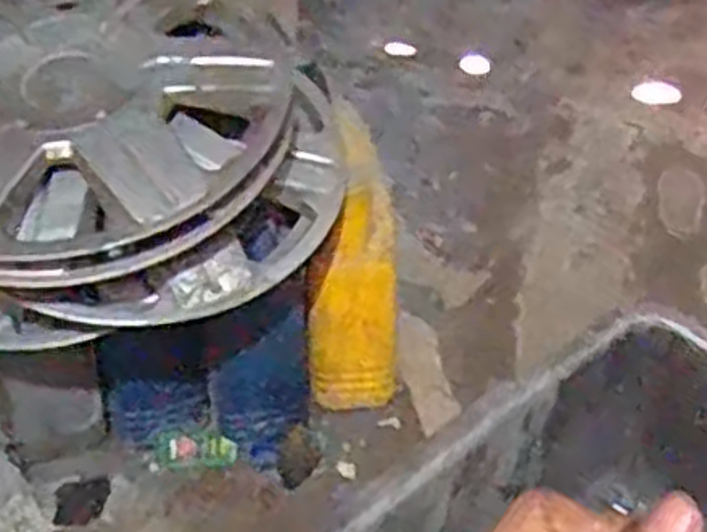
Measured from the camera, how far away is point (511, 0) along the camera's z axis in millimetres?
1734

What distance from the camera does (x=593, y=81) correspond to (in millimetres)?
1554

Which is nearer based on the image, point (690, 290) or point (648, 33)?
point (690, 290)

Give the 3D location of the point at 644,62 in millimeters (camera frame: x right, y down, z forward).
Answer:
(470, -329, 1598)

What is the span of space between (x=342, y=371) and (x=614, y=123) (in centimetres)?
69.1

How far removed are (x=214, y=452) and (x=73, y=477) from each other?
0.459 feet

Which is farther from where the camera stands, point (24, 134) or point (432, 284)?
point (432, 284)

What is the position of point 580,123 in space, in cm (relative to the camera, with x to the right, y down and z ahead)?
(33.7, -21.2, 147.0)

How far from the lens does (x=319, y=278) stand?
927 mm

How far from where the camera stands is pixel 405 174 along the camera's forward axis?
4.368ft

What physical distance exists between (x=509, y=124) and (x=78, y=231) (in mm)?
887

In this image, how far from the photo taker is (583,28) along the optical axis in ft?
5.505

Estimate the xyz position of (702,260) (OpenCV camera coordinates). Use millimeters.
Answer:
(432, -7, 1225)

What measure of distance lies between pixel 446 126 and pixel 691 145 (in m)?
0.353

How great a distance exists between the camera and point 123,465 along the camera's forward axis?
0.982 meters

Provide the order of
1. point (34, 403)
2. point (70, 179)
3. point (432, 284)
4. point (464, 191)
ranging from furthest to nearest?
point (464, 191), point (432, 284), point (34, 403), point (70, 179)

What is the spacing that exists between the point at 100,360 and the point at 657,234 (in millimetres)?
712

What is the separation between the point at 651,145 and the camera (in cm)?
142.9

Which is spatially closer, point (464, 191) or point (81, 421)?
point (81, 421)

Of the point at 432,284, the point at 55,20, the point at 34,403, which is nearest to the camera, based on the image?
the point at 55,20

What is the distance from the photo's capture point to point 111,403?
0.981 metres

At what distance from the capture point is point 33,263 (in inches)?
27.08

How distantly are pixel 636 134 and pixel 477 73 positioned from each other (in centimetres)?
27.4
